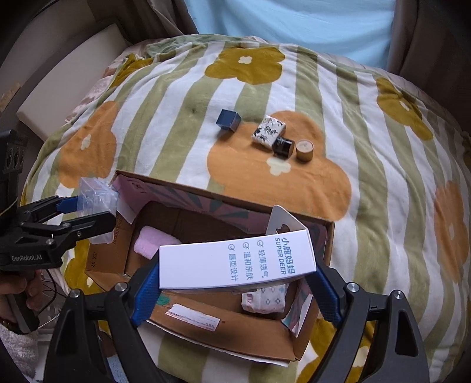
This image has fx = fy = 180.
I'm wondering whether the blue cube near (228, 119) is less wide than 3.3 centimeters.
no
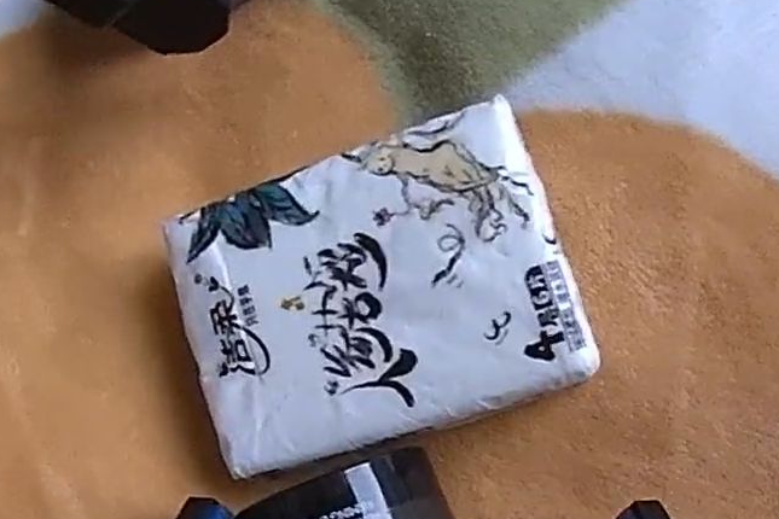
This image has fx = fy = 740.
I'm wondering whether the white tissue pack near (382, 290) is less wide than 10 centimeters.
yes
